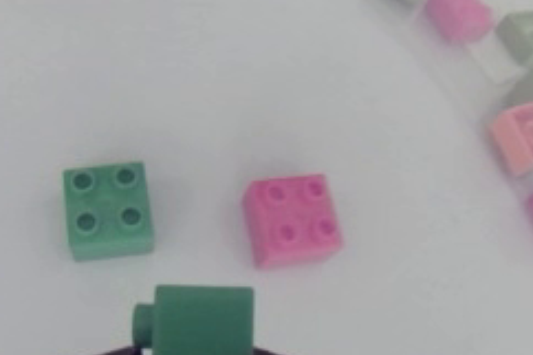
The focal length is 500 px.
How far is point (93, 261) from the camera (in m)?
0.19
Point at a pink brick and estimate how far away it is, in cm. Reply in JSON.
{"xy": [291, 221], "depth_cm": 18.9}
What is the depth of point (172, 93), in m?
0.23
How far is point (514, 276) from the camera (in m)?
0.21
